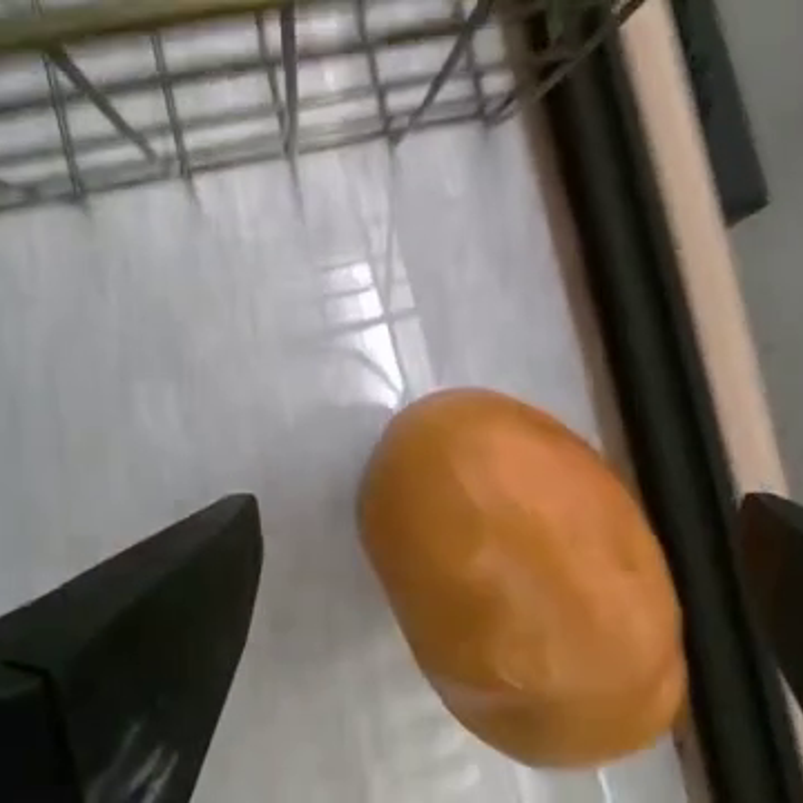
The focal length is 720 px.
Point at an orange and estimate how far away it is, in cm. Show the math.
Pixel: (525, 567)
Endpoints: (438, 392), (613, 761)
Apparent size = sqrt((613 - 438)**2 + (761 - 392)**2) = 408 px
True size ~ 9.5 cm
Depth = focal length * true size / apparent size = 720 * 9.5 / 408 = 16.8 cm
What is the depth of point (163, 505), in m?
0.205
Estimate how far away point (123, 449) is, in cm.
20.4
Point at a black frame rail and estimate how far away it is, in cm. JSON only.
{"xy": [647, 424], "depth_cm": 21.6}
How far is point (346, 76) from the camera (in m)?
0.223
